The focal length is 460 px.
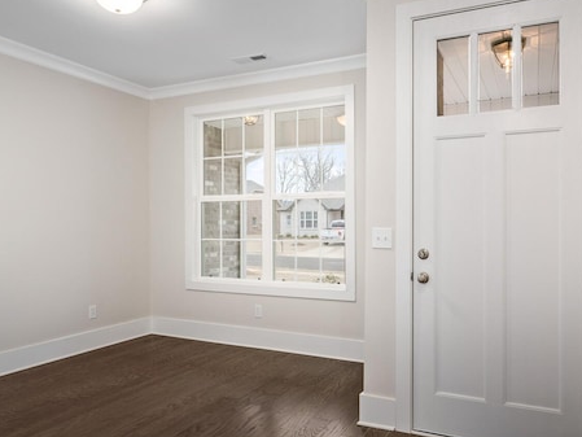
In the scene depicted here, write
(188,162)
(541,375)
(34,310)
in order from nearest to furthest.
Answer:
1. (541,375)
2. (34,310)
3. (188,162)

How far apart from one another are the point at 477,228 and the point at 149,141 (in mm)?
3943

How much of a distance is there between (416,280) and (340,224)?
5.66ft

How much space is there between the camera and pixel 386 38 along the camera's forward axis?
2.75m

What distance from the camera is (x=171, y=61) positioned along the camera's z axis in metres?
4.29

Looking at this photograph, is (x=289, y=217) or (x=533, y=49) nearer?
(x=533, y=49)

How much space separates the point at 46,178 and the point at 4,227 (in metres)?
0.57

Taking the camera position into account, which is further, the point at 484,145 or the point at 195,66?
the point at 195,66

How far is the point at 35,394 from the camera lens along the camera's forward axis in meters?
3.39

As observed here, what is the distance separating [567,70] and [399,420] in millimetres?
2137

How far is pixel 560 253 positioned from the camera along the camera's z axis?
2.30 m

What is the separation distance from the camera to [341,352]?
13.5 feet

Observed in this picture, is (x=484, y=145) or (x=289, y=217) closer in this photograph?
(x=484, y=145)

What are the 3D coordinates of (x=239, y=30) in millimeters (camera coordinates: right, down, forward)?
(-391, -1443, 3584)

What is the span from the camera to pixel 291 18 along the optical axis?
3366 millimetres

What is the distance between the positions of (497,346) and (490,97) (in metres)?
1.37

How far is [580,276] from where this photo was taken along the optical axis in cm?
225

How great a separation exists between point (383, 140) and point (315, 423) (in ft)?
5.82

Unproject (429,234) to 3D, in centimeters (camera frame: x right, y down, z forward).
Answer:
(81, 9, 261)

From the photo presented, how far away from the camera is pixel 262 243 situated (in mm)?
4718

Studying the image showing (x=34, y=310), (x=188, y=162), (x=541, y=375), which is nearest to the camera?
(x=541, y=375)

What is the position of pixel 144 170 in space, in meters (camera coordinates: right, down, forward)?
(-1.62, -0.53, 5.24)

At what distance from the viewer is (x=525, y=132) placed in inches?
94.3
